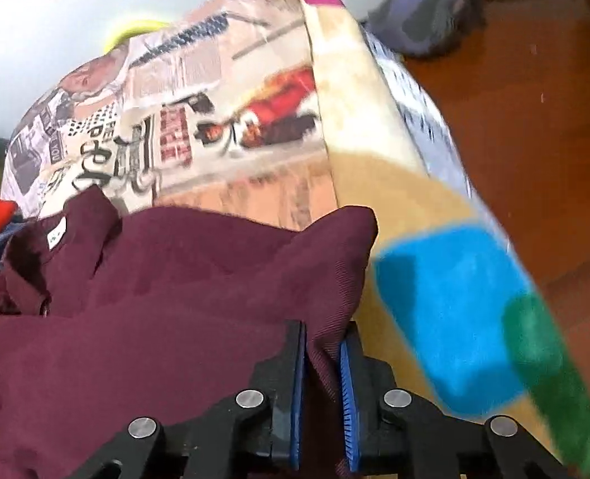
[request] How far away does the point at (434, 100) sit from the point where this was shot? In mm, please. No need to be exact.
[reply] 954 mm
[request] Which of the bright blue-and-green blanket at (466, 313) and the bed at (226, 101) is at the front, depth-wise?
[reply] the bright blue-and-green blanket
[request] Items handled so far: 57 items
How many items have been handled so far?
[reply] So far, 57 items have been handled.
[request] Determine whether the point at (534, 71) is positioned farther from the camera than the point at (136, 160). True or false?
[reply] true
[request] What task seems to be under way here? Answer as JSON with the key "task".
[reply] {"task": "handling a piece of cloth, possibly to fold or move it"}
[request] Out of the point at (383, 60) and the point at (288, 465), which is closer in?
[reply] the point at (288, 465)
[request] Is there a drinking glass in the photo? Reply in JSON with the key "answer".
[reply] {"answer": "no"}
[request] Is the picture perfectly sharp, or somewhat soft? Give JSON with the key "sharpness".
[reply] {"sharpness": "somewhat soft"}
